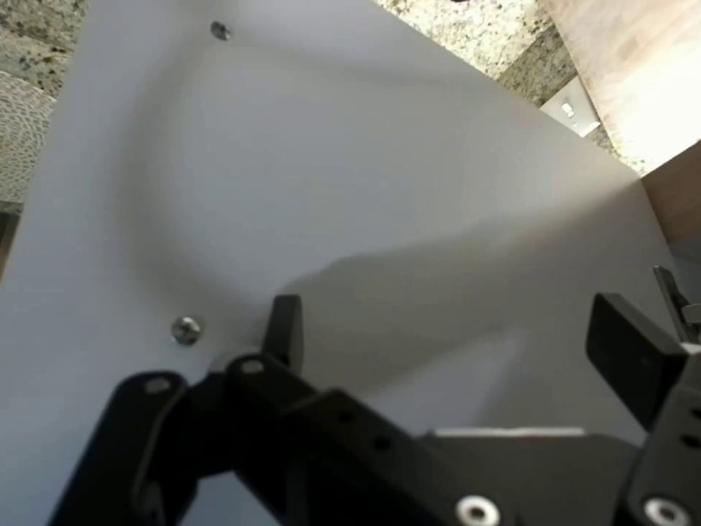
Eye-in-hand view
<question>Pixel x=291, y=400 is how far from the camera? No need to be exact.</question>
<answer>10 cm</answer>
<question>am i right that pixel x=338, y=200 is further from camera than pixel x=278, y=305</question>
<answer>yep</answer>
<question>Estimate how far pixel x=71, y=246 lies from pixel x=239, y=280 in the physical scene. No need to be exact.</question>
<answer>5 cm</answer>
<question>Find the distance between pixel x=322, y=258 and the camera. No need to be exact.</question>
<answer>19 cm</answer>
<question>Give me the range from the camera to pixel x=71, y=246. No need to be exact.</question>
<answer>14 cm</answer>
